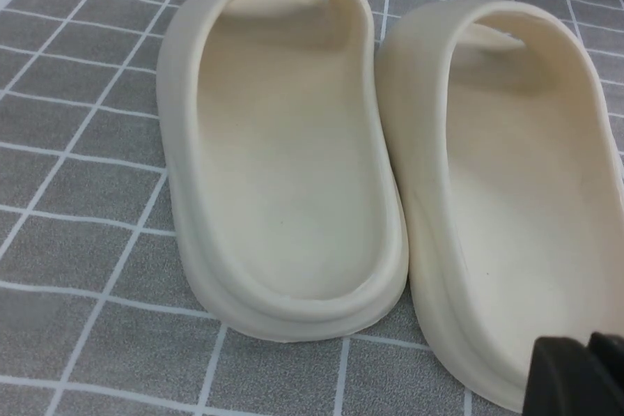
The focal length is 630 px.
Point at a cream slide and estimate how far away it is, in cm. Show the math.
Position in the image: (516, 174)
Endpoints: (407, 222), (621, 176)
Span in pixels = √((621 − 407)² + (222 − 176)²) = 219 px
True span ≈ 9.4 cm
Distance = focal length × true span ÷ span in pixels = 630 × 9.4 ÷ 219 = 27.0 cm
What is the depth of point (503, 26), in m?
0.276
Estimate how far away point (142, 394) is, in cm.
21.8
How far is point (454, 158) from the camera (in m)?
0.300
